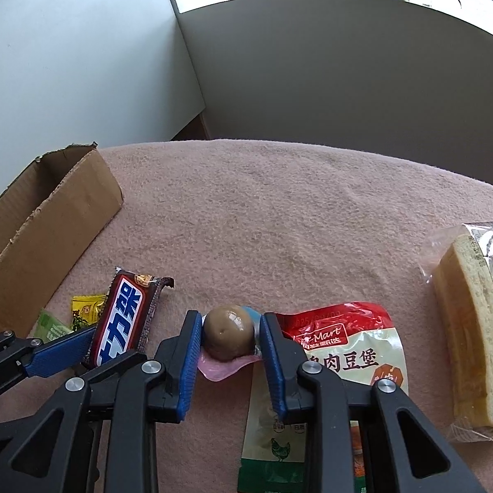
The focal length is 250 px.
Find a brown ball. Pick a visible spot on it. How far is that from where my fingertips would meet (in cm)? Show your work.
Where the fingertips would meet: at (229, 324), depth ≈ 12.9 cm
Brown ball: at (227, 339), depth ≈ 10.8 cm
Ahead = object depth − fingertip depth = 10.8 − 12.9 = -2.1 cm
Right of the fingertips ≈ -0.1 cm
Down from the fingertips ≈ 0.1 cm
Distance = √(ahead² + right² + down²) = √((-2.1)² + (-0.1)² + 0.1²) = 2.1 cm
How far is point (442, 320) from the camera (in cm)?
9.9
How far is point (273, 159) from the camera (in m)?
0.209
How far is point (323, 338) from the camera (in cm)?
10.4
